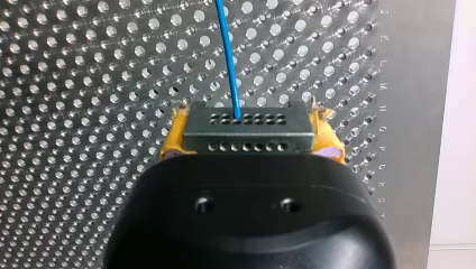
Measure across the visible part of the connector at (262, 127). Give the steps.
True size ≈ 4.3 cm
Opposite edges: (185, 127), (311, 127)
Size in pixels = 311 - 185 = 126 px
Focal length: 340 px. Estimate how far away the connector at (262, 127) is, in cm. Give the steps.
Distance from the camera = focal length × true size / size in pixels = 340 × 4.3 / 126 = 11.6 cm
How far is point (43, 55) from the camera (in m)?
0.31
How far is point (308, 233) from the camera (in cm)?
7.2
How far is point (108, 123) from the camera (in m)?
0.34
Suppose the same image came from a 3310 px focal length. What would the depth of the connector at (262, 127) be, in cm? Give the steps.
Distance from the camera = focal length × true size / size in pixels = 3310 × 4.3 / 126 = 113.0 cm
